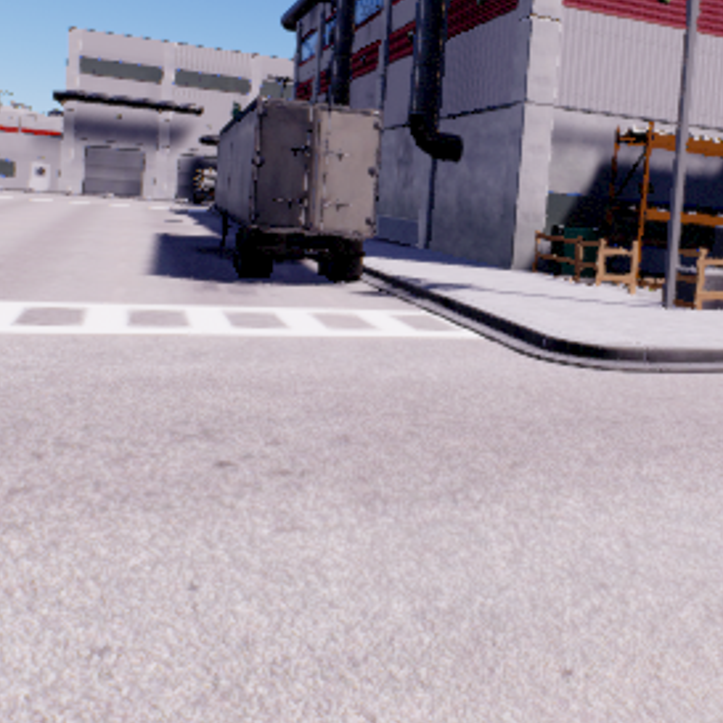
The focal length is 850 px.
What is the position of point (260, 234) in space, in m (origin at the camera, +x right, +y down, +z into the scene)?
(-2.13, -2.94, 19.43)

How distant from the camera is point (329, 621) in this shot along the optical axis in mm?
4542

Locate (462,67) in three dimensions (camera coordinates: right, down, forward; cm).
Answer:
(351, -1041, 2861)

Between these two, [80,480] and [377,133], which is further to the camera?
[377,133]

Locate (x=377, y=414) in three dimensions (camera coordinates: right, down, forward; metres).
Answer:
(0.21, 0.46, 8.51)

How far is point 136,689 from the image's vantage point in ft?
13.1

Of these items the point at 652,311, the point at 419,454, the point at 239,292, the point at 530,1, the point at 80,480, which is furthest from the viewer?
the point at 530,1

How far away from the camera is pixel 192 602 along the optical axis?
4.74 metres

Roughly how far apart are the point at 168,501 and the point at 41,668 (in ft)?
6.52

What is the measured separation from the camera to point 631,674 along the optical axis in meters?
4.03

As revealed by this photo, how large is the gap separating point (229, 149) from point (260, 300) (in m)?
11.5

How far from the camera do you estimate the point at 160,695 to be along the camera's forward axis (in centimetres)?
395

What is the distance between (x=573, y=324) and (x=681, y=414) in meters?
4.80

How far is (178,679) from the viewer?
4066 mm

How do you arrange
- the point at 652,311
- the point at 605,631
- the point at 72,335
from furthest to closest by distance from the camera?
the point at 652,311 → the point at 72,335 → the point at 605,631

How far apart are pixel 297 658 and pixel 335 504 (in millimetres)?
1939

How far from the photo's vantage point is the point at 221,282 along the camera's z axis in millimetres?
19059

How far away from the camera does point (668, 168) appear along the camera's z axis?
81.8ft

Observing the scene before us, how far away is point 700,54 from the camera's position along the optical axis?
80.1 feet

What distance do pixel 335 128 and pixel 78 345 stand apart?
29.9 ft

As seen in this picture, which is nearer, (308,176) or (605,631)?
(605,631)

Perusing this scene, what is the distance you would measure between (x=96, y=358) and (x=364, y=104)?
34.0 m
